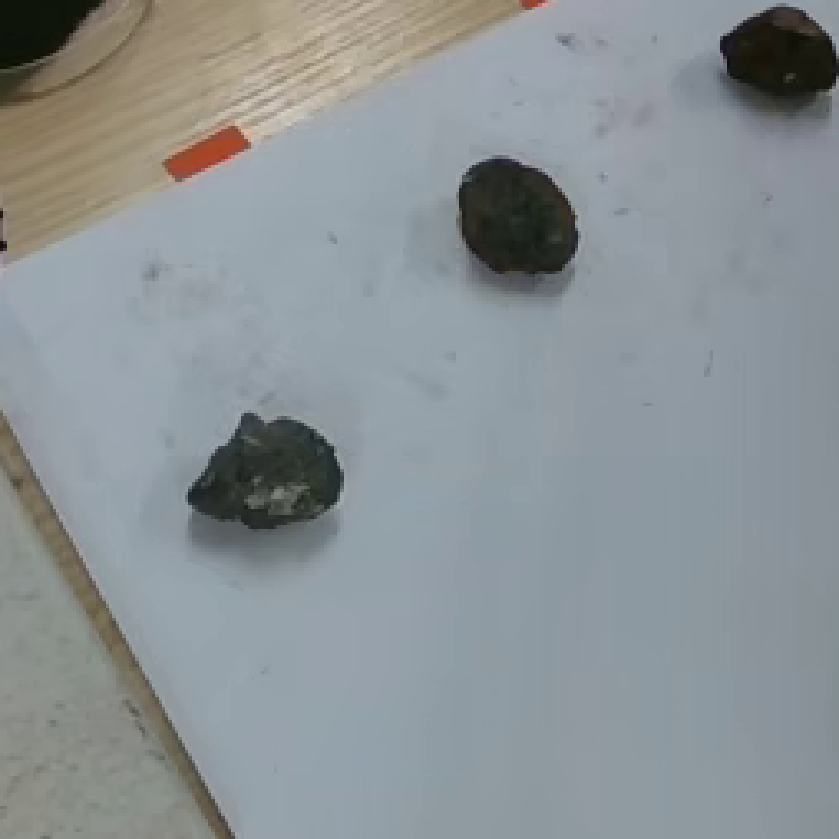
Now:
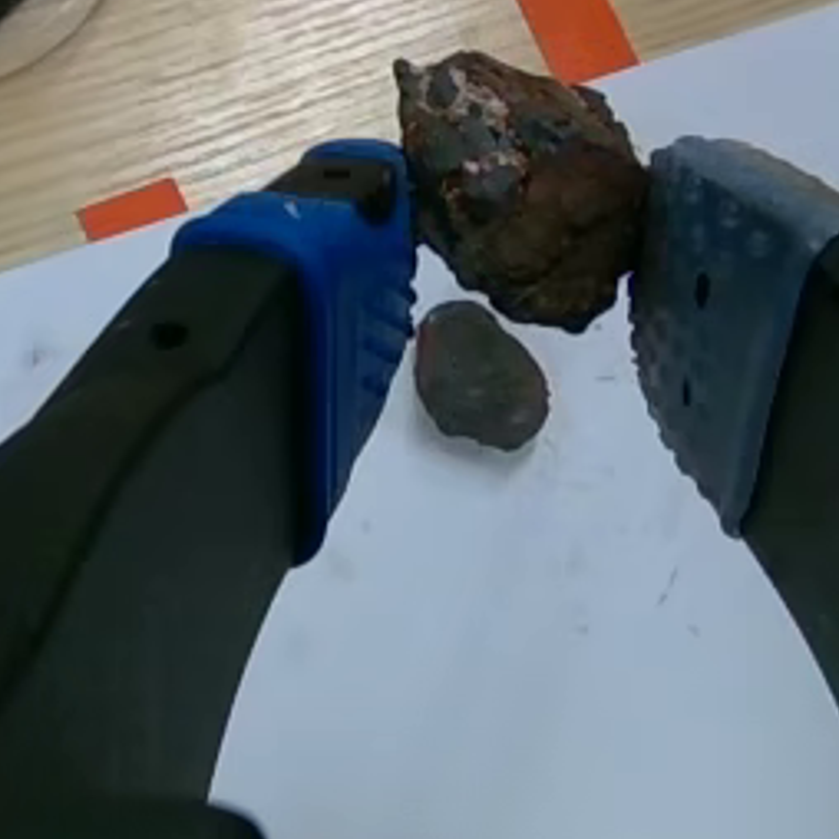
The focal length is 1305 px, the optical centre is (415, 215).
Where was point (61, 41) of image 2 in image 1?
[123, 41]
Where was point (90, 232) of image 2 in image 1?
[177, 175]
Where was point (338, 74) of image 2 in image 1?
[349, 28]
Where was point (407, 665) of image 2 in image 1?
[512, 452]
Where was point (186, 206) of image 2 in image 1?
[249, 144]
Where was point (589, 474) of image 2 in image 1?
[624, 285]
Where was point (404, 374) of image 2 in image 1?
[456, 236]
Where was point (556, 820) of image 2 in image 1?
[664, 550]
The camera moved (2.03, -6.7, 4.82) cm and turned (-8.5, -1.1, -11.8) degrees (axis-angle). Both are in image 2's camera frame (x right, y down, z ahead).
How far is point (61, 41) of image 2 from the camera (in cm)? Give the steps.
Same point in image 1: (123, 41)
Lens distortion: small
With the camera's turn undone = (123, 41) rotated by (8.5, 1.1, 11.8) degrees = (203, -215)
Disparity in y = -215 - 41 = -256 px
Pixels from centre = -215 - 215 = -430 px
Depth = (focal length * move down - pixels from centre * move ahead) / disparity = (1305 * (-6.7) - (-430) * 4.82) / (-256) = (-8743.5 - (-2072.6)) / (-256) = -6670.9 / (-256) = 26.1 cm
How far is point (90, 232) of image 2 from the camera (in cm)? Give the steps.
Same point in image 1: (177, 175)
Lens distortion: small
With the camera's turn undone = (177, 175) rotated by (8.5, 1.1, 11.8) degrees = (232, -66)
Disparity in y = -66 - 232 = -298 px
Pixels from centre = -66 - 215 = -281 px
Depth = (focal length * move down - pixels from centre * move ahead) / disparity = (1305 * (-6.7) - (-281) * 4.82) / (-298) = (-8743.5 - (-1354.42)) / (-298) = -7389.08 / (-298) = 24.8 cm
